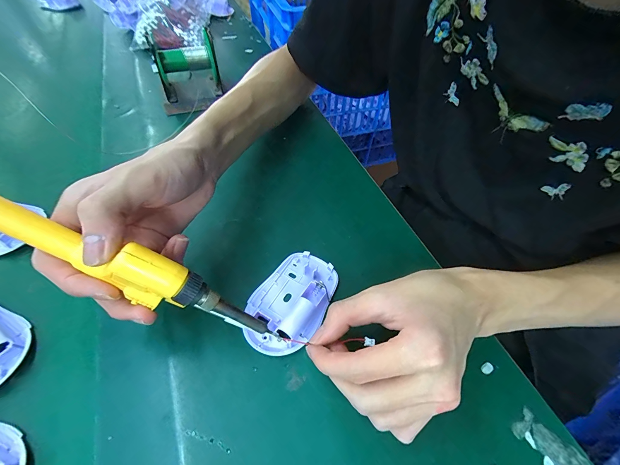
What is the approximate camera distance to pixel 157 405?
0.195 meters

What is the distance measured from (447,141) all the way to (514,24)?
12.9 centimetres

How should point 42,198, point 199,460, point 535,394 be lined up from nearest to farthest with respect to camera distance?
1. point 199,460
2. point 535,394
3. point 42,198

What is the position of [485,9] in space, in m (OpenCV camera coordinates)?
(0.132, -0.167, 0.210)

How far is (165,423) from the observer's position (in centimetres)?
19.0

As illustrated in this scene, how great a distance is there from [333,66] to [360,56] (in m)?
0.032

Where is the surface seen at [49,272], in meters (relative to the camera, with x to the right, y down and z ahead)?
(-0.148, 0.023, 0.158)

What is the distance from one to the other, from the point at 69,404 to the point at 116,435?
51 millimetres

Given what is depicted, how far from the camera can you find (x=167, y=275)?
6.21 inches

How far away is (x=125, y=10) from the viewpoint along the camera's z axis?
0.511 meters

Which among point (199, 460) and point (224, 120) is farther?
point (224, 120)

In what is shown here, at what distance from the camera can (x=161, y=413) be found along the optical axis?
19.3cm

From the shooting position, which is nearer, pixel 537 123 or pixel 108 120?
pixel 537 123

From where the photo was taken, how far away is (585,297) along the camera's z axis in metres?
0.215

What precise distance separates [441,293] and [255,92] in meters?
0.260

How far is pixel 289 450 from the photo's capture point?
0.187 m

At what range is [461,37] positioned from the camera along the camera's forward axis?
0.245 meters

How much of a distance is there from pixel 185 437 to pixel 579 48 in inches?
13.76

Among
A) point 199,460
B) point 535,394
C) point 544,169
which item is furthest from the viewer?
point 544,169

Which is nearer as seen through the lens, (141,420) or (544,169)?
(141,420)

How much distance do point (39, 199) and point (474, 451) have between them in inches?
54.44

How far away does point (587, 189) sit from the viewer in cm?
21.6

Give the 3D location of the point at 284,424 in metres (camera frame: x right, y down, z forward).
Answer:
(-0.018, 0.134, 0.195)
